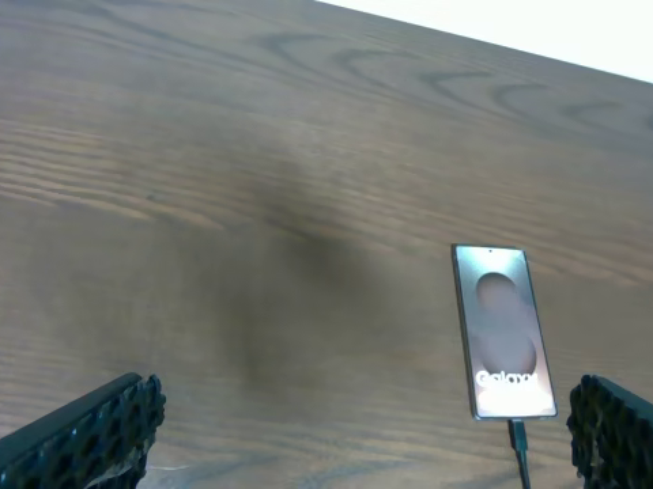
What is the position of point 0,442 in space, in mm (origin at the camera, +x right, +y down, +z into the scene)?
(-48, 30, 70)

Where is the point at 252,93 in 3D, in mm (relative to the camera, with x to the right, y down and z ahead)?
(-78, -161, 479)

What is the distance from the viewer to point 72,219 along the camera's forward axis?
38.4 cm

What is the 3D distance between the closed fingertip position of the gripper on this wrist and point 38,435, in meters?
0.057

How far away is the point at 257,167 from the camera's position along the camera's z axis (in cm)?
43.7

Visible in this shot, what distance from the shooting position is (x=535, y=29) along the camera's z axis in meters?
0.569

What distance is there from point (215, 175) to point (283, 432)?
0.236 m

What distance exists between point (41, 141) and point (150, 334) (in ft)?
0.681

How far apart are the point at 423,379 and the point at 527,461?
107 millimetres

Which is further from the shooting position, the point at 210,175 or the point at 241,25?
the point at 241,25

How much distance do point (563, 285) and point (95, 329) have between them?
1.396 feet

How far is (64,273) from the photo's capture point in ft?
1.191

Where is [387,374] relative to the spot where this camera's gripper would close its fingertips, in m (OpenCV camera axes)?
(0.043, 0.074, 0.270)

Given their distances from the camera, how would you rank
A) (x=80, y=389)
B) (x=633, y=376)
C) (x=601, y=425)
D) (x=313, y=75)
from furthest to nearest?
1. (x=313, y=75)
2. (x=633, y=376)
3. (x=80, y=389)
4. (x=601, y=425)

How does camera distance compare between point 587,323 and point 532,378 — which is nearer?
point 532,378

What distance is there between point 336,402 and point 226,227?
0.585ft

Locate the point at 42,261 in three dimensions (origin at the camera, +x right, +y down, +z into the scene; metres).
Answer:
(-0.221, 0.013, 0.365)

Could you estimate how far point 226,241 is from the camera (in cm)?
39.7

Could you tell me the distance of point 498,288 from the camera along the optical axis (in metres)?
0.410

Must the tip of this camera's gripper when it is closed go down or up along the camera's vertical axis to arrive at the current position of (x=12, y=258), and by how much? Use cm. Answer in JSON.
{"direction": "up", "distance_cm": 2.3}

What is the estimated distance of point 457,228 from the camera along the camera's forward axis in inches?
17.42

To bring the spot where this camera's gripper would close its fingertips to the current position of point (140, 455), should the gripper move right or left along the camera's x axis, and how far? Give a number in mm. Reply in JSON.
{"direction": "left", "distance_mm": 48}

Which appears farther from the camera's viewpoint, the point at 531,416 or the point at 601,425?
the point at 531,416

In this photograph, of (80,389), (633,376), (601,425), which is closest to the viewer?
(601,425)

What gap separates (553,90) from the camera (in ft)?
1.873

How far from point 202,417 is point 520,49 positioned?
60.4 cm

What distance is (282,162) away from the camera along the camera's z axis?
0.444 metres
